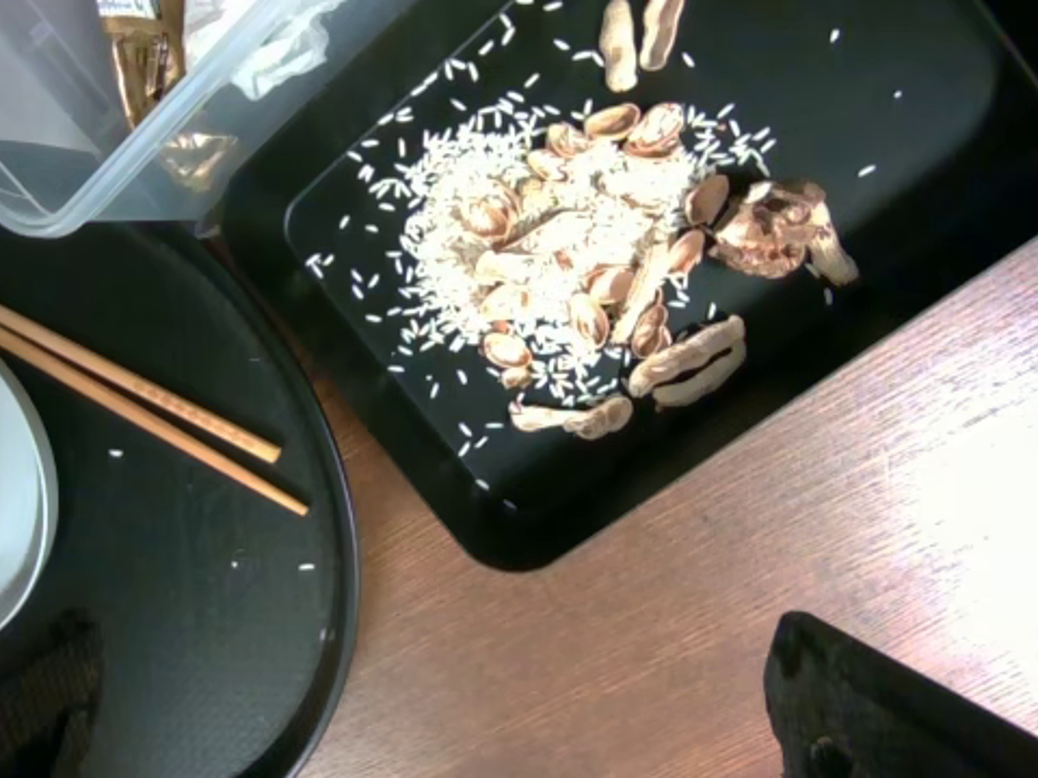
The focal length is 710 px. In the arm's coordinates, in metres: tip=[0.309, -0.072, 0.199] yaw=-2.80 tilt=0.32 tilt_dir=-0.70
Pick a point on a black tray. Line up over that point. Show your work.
Black tray: pixel (213, 582)
Spot straight below the gripper: (515, 398)
Gap right in the image ≈ -0.141 m
Gap up in the image ≈ -0.094 m
Image right, in the arm's axes = (cos(yaw), sin(yaw)) = (cos(-2.80), sin(-2.80)) = (-0.942, -0.335)
Image up, in the arm's axes = (-sin(yaw), cos(yaw)) = (0.335, -0.942)
Move = gap right * image right + gap up * image up = -0.141 * (-0.942, -0.335) + (-0.094) * (0.335, -0.942) = (0.101, 0.136) m
Target = tip + move = (0.309, -0.072) + (0.101, 0.136) = (0.410, 0.064) m
Length of the move = sqrt(0.101^2 + 0.136^2) = 0.169 m
Lined up to begin with (within 0.02 m)? 0.169 >= 0.02, so no
